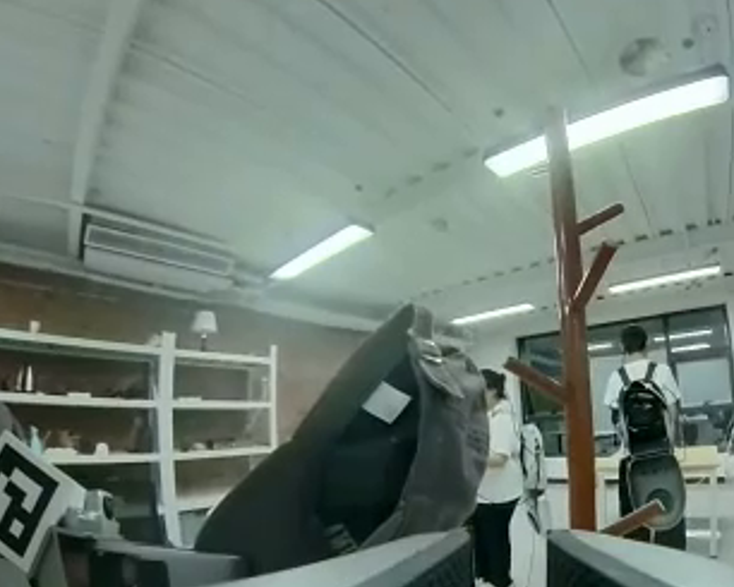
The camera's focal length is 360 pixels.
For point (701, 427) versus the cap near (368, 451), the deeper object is point (701, 427).
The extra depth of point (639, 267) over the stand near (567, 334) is 297 cm.
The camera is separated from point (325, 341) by 482 cm.
